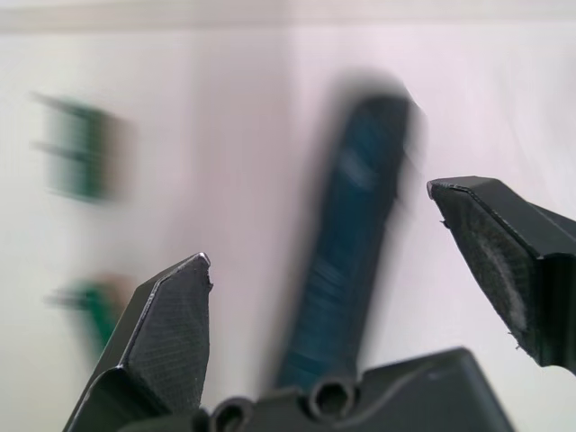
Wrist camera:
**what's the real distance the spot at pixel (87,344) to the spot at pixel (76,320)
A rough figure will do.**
1 centimeter

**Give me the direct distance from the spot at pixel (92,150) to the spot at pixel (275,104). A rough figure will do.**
9 centimeters

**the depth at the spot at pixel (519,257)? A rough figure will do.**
7 centimeters

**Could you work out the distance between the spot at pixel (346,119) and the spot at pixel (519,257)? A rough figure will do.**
11 centimeters

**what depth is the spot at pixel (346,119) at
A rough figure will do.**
16 centimeters

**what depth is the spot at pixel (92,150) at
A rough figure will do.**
16 centimeters

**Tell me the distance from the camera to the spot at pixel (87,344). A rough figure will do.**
15 centimeters

